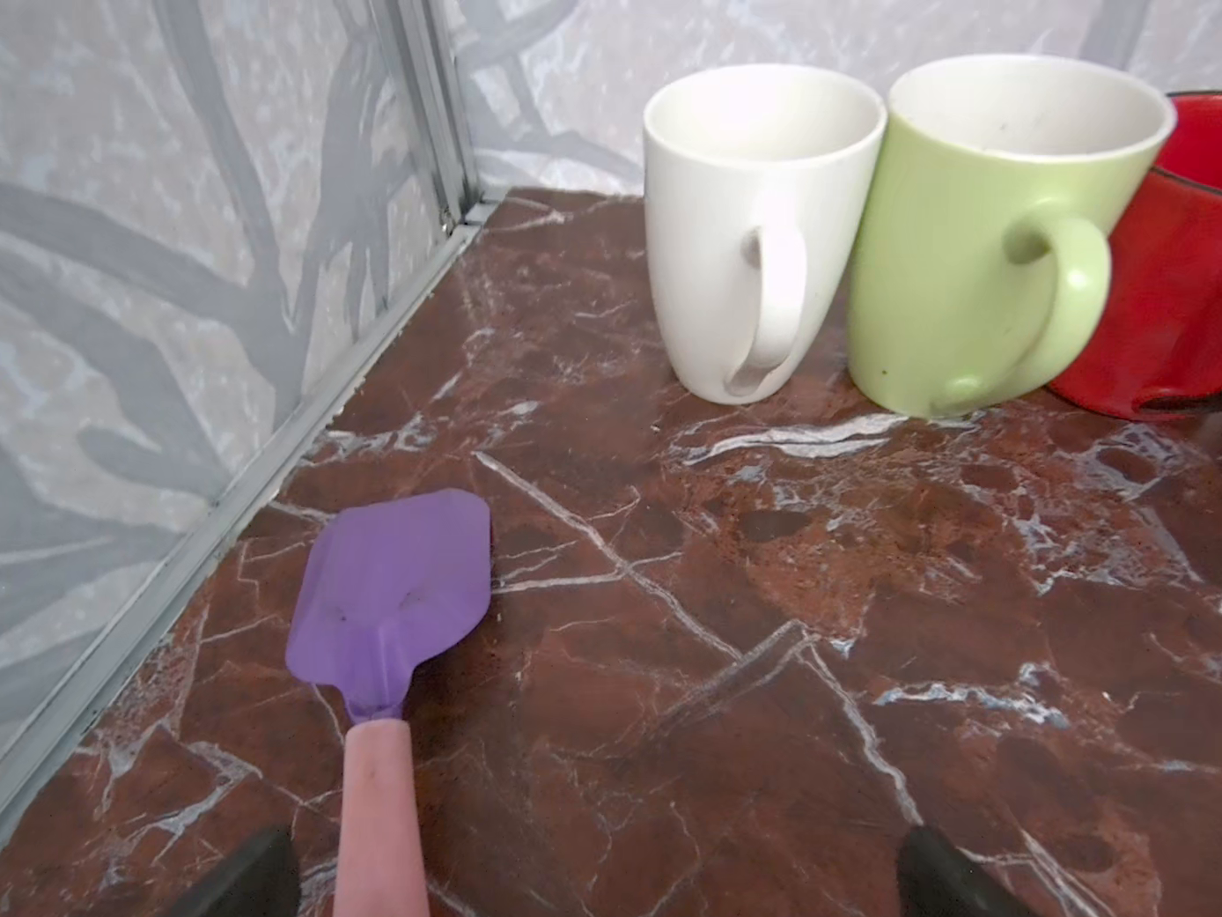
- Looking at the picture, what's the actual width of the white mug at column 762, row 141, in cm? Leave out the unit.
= 7.3
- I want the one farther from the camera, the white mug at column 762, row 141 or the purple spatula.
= white mug
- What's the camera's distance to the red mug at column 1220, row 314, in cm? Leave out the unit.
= 20.2
